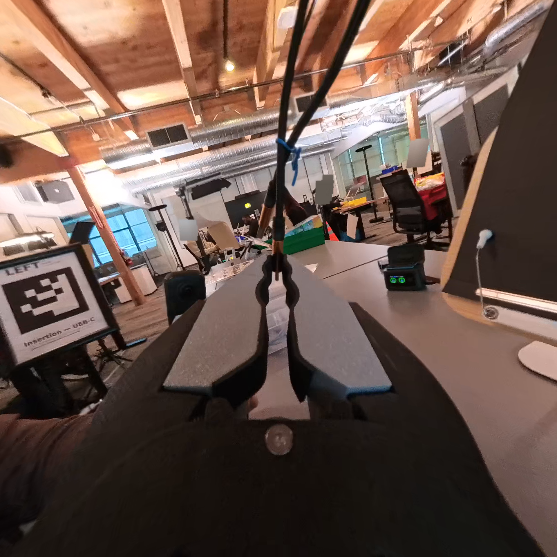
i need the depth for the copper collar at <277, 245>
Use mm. 132
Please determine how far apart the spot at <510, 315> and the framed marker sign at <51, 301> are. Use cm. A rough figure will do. 96
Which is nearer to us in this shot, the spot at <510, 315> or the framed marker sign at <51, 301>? spot at <510, 315>
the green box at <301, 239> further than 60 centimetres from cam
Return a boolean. True
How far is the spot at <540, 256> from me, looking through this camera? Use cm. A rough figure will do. 21
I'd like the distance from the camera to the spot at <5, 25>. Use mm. 2243
